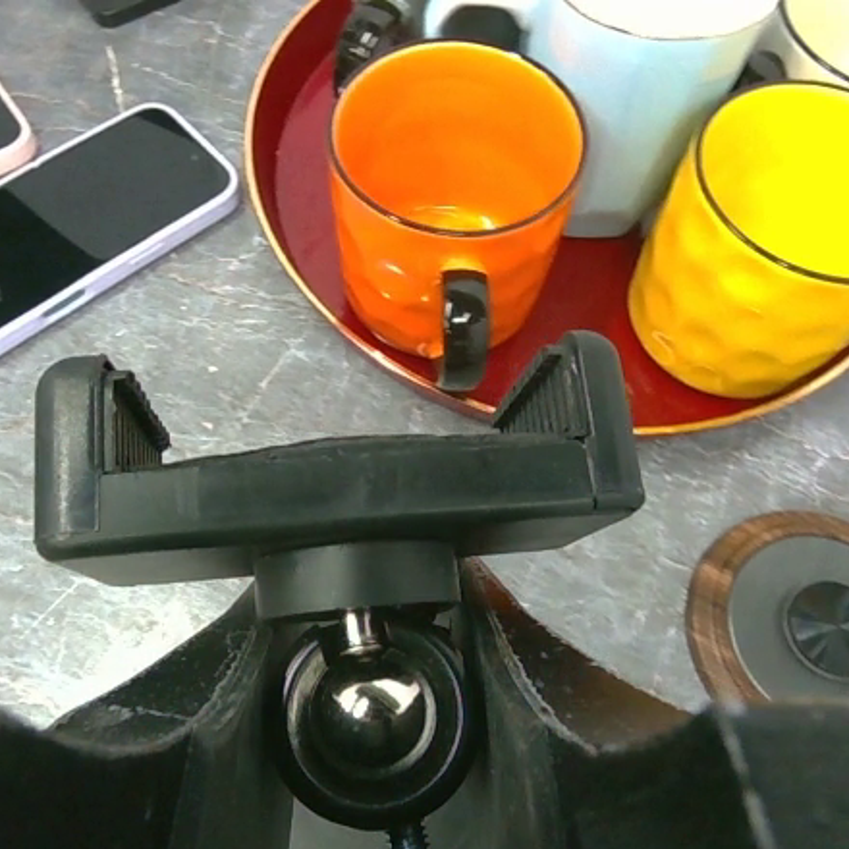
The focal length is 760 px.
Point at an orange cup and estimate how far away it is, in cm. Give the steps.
Position in the image: (456, 136)
Endpoints: (390, 343), (489, 47)
Size in the image = √((489 - 390)² + (343 - 47)²) = 312 px
Real size ≈ 11.1 cm
Depth = focal length · real size / size in the image = 760 · 11.1 / 312 = 27.0 cm
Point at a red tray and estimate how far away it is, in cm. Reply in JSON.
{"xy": [292, 95], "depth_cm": 36.7}
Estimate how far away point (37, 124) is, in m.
0.37
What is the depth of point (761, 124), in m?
0.27
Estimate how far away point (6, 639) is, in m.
0.27
